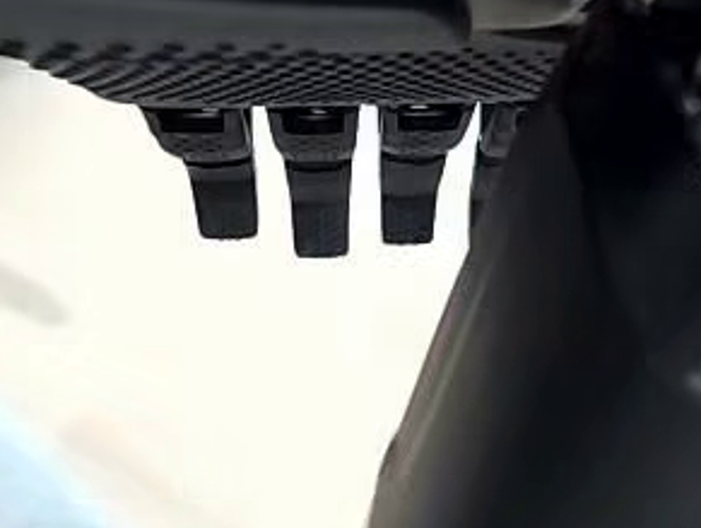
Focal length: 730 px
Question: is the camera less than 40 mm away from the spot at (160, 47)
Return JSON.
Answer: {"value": false}

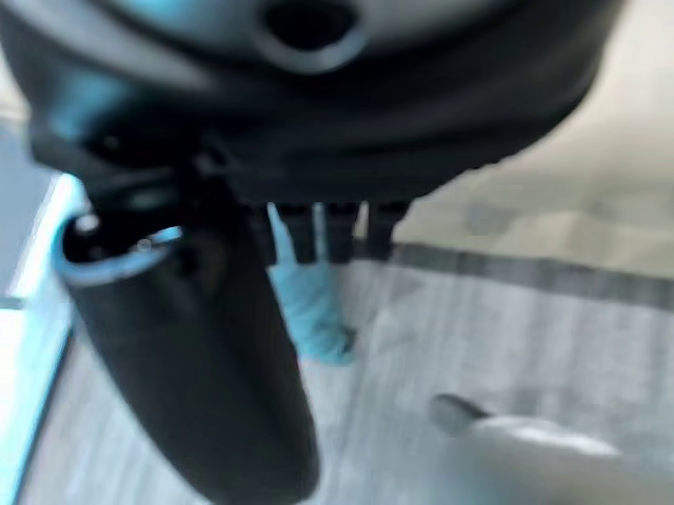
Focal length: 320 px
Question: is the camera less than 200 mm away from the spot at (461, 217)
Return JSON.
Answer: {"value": false}

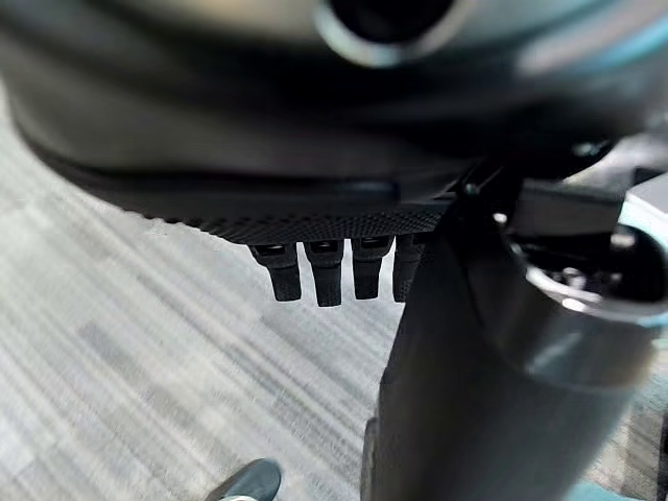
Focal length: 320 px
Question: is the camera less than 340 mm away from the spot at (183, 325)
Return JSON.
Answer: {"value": false}

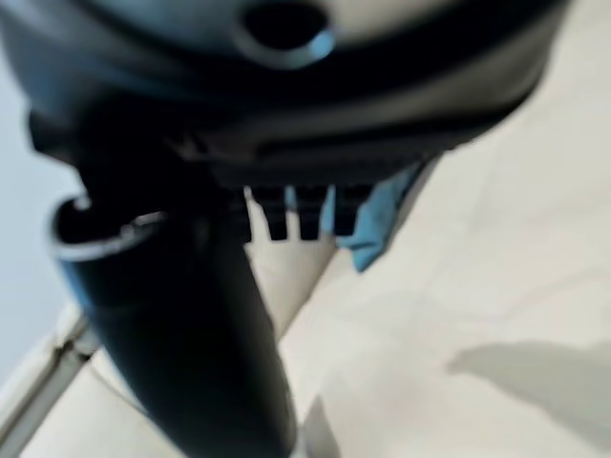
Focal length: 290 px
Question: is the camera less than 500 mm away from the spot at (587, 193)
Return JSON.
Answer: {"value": true}

